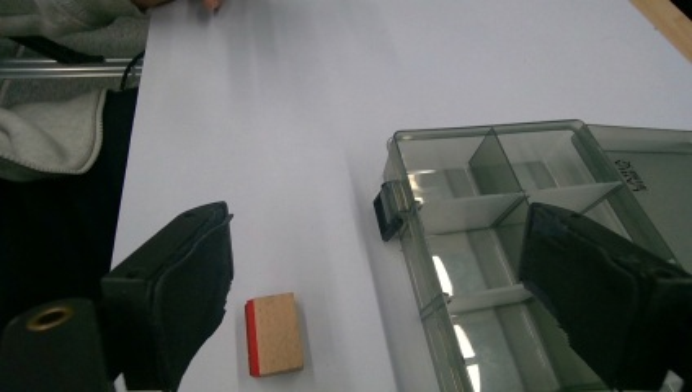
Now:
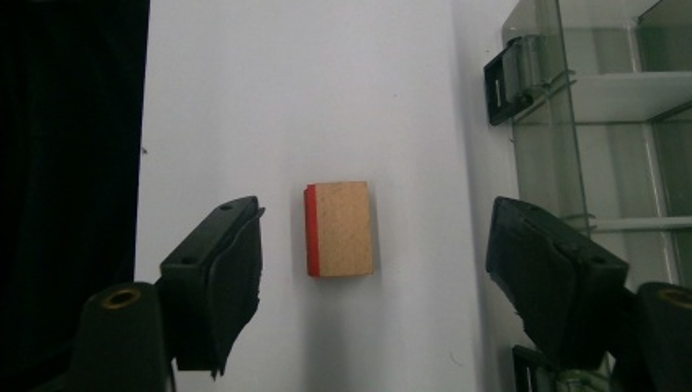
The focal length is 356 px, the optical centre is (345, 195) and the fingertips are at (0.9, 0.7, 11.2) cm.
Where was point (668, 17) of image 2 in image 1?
[483, 161]
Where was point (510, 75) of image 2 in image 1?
[386, 206]
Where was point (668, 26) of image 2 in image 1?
[488, 166]
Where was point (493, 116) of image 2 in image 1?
[383, 235]
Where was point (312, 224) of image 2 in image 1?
[252, 331]
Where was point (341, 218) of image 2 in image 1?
[275, 323]
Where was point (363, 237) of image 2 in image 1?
[293, 336]
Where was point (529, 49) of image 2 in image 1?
[393, 189]
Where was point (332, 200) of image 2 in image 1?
[267, 309]
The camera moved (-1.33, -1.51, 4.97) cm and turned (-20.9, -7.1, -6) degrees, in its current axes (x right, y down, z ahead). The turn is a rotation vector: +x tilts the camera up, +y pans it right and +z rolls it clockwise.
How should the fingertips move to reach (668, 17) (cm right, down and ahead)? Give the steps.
In image 1: (483, 161)
Lens distortion: small
Corrected for the turn = (483, 161) rotated by (20.9, 7.1, 6) degrees = (566, 32)
Disparity in x = 566 - 668 = -102 px
Pixels from centre = 566 - 345 = 221 px
Depth = (focal length * move right - pixels from centre * move ahead) / disparity = (356 * (-1.33) - 221 * 4.97) / (-102) = (-473.48 - 1098.37) / (-102) = -1571.85 / (-102) = 15.4 cm
Right of the camera = (x - centre x) * depth / focal length = (668 - 345) * 15.4 / 356 = 14.0 cm
Down from the camera = (y - centre y) * depth / focal length = (17 - 195) * 15.4 / 356 = -7.7 cm
From the fingertips = (right, down, depth) - fingertips = (14.0, -7.7, 15.4) - (0.9, 0.7, 11.2) = (13.1, -8.4, 4.2) cm
Would the fingertips close on that exact spot? no
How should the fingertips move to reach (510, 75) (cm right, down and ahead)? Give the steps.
In image 1: (386, 206)
Lens distortion: small
Corrected for the turn = (386, 206) rotated by (20.9, 7.1, 6) degrees = (441, 77)
Disparity in x = 441 - 510 = -69 px
Pixels from centre = 441 - 345 = 96 px
Depth = (focal length * move right - pixels from centre * move ahead) / disparity = (356 * (-1.33) - 96 * 4.97) / (-69) = (-473.48 - 477.12) / (-69) = -950.6 / (-69) = 13.8 cm
Right of the camera = (x - centre x) * depth / focal length = (510 - 345) * 13.8 / 356 = 6.4 cm
Down from the camera = (y - centre y) * depth / focal length = (75 - 195) * 13.8 / 356 = -4.7 cm
From the fingertips = (right, down, depth) - fingertips = (6.4, -4.7, 13.8) - (0.9, 0.7, 11.2) = (5.5, -5.4, 2.6) cm
Would the fingertips close on that exact spot? no
